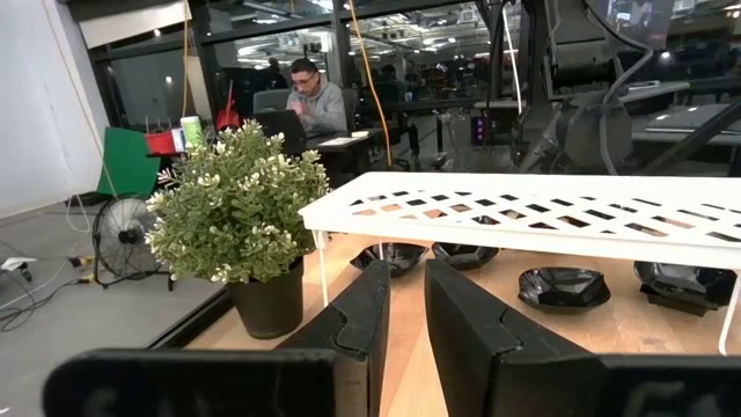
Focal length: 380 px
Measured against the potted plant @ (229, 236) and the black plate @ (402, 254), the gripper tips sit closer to the potted plant.
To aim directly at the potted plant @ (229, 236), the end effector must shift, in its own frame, down.
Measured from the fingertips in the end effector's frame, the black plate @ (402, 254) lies 0.027 m to the right, 0.174 m down and 0.368 m forward.
